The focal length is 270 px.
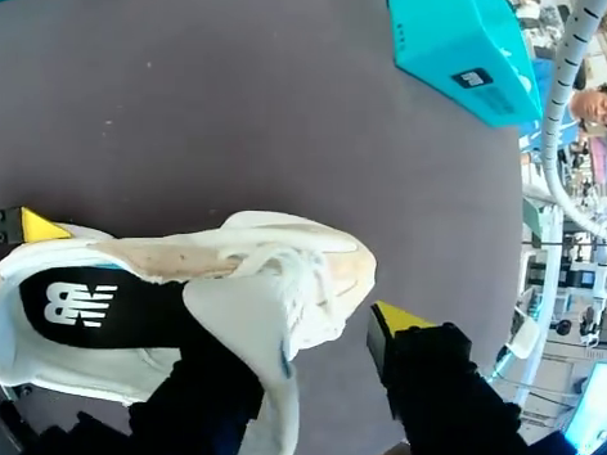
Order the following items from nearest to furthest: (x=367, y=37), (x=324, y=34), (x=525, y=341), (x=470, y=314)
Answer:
(x=324, y=34)
(x=367, y=37)
(x=470, y=314)
(x=525, y=341)

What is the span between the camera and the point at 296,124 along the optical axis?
9.30 inches

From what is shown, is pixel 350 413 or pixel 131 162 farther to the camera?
pixel 350 413

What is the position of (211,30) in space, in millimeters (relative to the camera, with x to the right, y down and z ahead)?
(-87, -171, 183)

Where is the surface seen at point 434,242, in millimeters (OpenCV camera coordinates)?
(187, 24, 359)

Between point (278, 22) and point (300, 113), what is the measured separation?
0.342 ft

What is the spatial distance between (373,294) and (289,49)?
11.05 inches

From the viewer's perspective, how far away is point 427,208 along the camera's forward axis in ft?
1.14

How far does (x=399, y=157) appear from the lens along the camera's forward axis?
1.018 feet

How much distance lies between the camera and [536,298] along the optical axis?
10.420 ft

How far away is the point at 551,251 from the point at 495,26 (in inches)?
65.88

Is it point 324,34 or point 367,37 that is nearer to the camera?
point 324,34

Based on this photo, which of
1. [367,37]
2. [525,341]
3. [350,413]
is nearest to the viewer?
[367,37]

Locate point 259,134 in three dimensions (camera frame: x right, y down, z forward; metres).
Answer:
(-0.039, -0.079, 0.219)

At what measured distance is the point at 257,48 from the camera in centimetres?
20.8

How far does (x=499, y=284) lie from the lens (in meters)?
0.54

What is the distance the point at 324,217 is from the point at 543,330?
2179 millimetres

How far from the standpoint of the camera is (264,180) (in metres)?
0.23

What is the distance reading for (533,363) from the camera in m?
1.29

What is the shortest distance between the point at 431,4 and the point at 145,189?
0.39 m

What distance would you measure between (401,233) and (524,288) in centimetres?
300.7

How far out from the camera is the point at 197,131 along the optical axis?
19.2cm

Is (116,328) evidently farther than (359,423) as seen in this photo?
No
